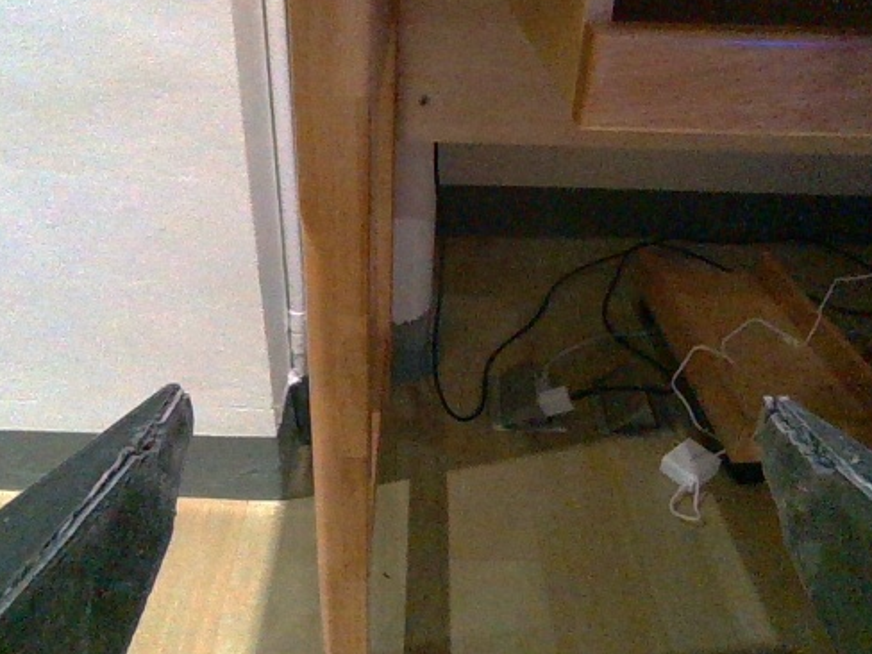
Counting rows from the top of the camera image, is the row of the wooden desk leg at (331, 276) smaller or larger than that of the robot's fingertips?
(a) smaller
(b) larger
a
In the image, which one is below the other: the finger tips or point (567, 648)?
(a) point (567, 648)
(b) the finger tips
a
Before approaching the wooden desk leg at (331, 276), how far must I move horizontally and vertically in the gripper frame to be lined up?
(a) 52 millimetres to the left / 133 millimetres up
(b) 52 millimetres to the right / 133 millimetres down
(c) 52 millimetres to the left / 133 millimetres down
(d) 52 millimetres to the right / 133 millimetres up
c
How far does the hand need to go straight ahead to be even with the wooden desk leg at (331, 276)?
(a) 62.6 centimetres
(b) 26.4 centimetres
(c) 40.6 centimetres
b
